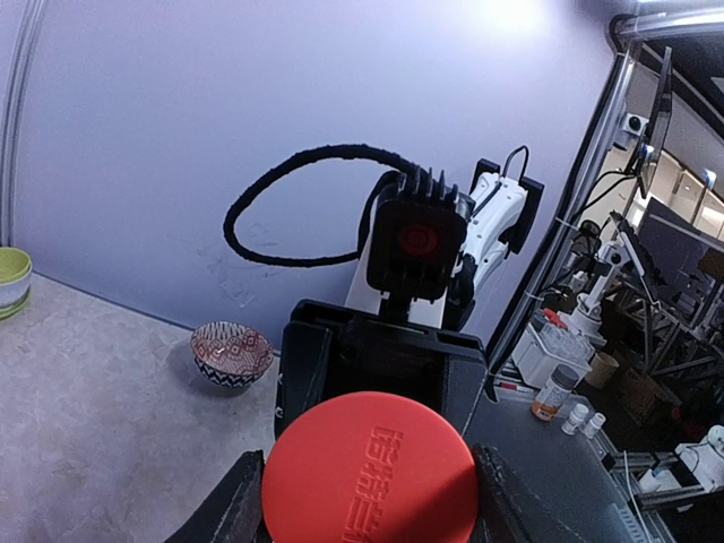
What is the Euclidean distance from the gripper fingertips to the lid at (370, 466) in cm? Reply in plain English. Answer: I estimate 1.4 cm.
